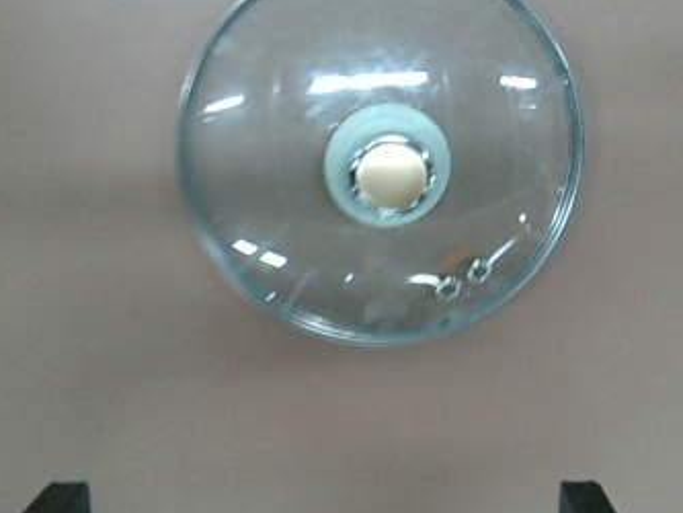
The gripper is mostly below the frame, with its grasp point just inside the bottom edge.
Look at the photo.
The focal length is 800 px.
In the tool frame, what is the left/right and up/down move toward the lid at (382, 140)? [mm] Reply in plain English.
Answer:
The in-plane displacement from the gripper axis to the lid at (382, 140) amounts to 12 millimeters to the right and 70 millimeters up.
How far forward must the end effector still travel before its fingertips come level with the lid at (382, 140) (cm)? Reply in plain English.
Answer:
Moving straight along its axis, the tool tip reaches the level of the lid at (382, 140) after 27.5 centimeters.
